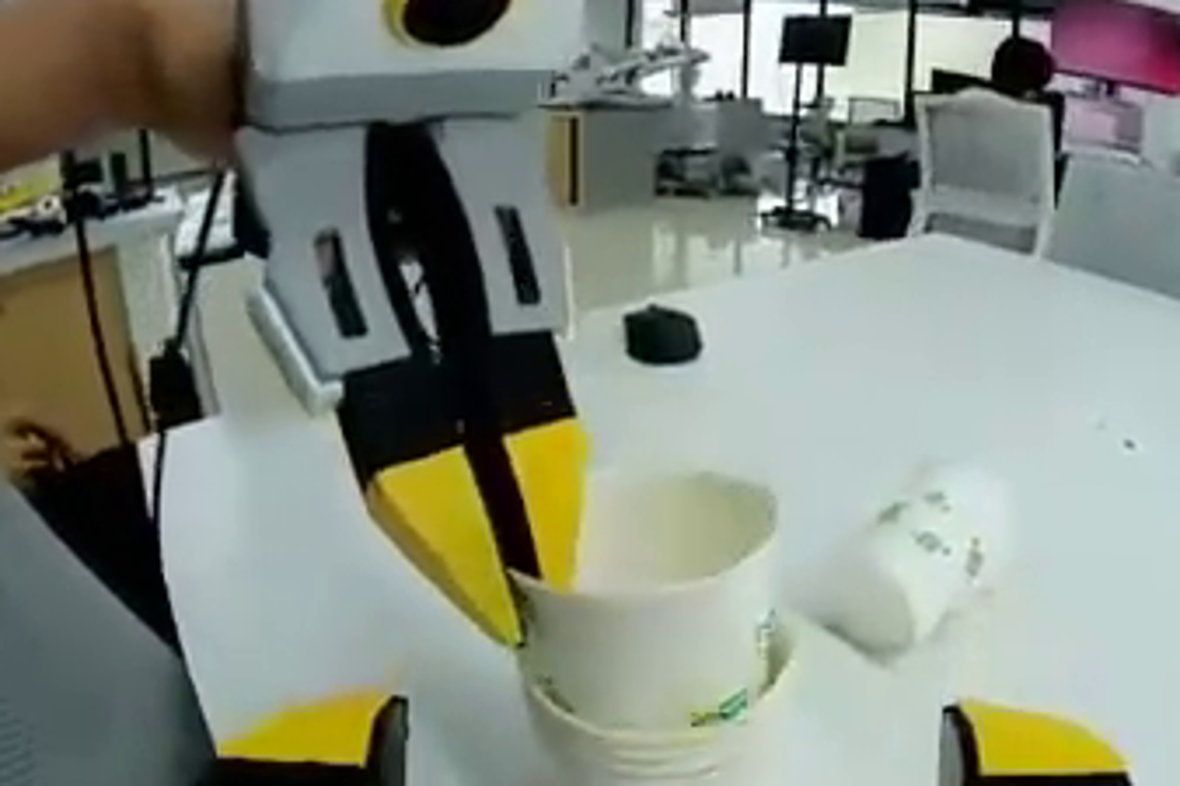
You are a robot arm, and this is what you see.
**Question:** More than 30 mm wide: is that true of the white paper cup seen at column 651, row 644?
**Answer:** yes

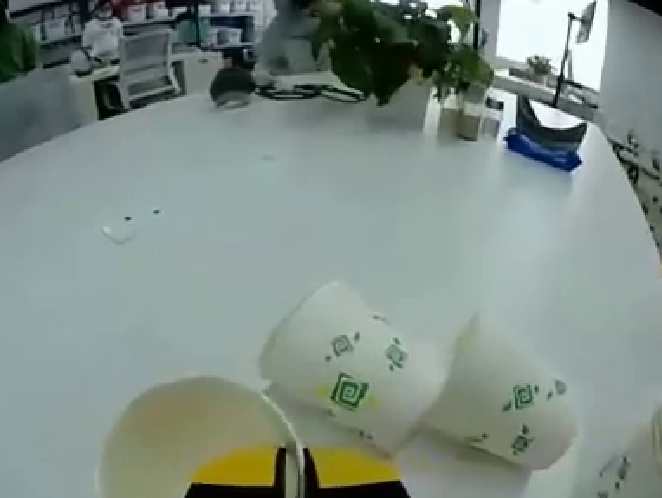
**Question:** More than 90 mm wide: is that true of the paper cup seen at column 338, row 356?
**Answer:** no

